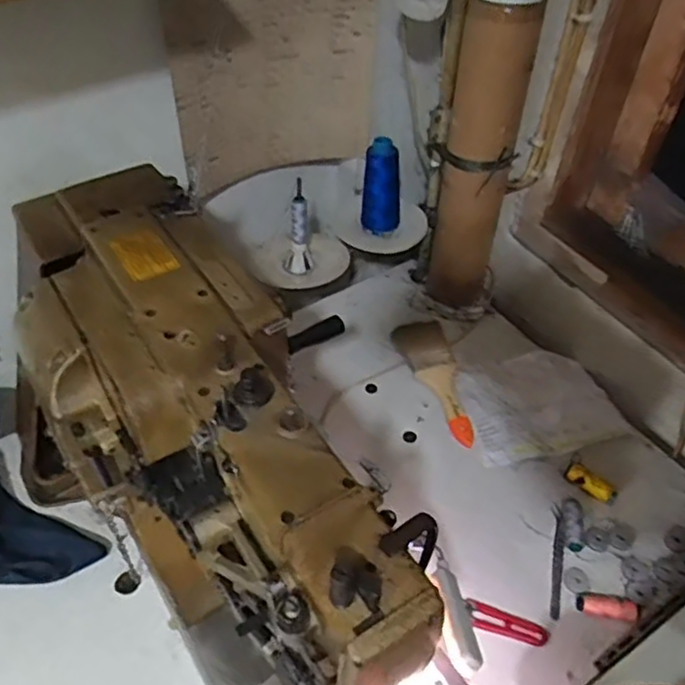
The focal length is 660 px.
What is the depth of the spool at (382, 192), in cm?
83.9
